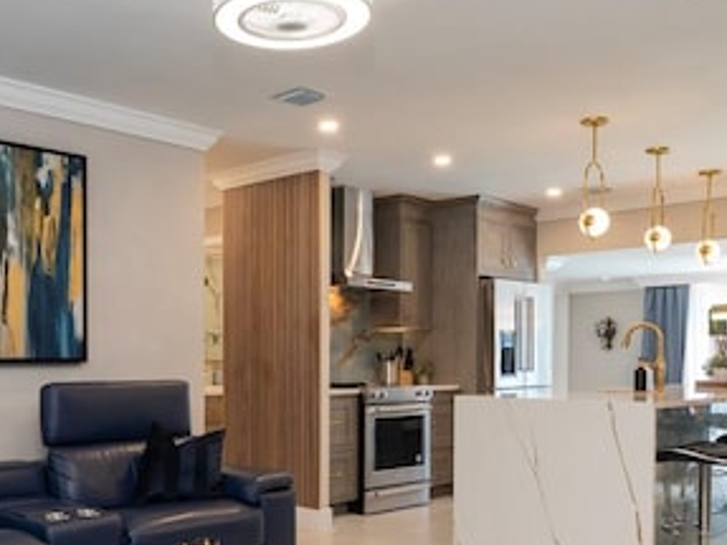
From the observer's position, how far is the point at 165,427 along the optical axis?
4296 mm

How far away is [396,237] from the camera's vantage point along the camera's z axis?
7.36 metres

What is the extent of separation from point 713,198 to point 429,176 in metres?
2.34

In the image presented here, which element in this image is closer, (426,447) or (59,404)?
(59,404)

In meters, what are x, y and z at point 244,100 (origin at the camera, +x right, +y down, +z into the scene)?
(-0.69, -0.95, 4.61)

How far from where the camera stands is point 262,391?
596 cm

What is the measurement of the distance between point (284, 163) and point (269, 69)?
1.83 m

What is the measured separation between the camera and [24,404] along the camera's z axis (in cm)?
407

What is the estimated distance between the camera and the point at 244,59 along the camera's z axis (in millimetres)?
3995

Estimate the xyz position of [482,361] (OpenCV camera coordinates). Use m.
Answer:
(1.00, 0.81, 7.32)

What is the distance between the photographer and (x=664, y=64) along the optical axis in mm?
4306

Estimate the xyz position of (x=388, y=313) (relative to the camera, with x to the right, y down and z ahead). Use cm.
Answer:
(19, 39, 743)

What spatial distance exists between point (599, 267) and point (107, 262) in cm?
568

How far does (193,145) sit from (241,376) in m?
1.89

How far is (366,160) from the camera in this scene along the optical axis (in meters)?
6.11

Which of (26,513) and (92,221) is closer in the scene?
(26,513)

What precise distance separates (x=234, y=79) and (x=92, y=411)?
6.14 feet

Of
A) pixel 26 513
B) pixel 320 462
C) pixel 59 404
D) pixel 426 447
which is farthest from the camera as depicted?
pixel 426 447

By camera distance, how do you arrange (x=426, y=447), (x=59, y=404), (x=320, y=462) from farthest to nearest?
(x=426, y=447)
(x=320, y=462)
(x=59, y=404)

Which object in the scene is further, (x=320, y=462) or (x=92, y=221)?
(x=320, y=462)

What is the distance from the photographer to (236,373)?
621cm

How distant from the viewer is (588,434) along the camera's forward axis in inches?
174

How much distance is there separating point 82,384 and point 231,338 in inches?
89.3
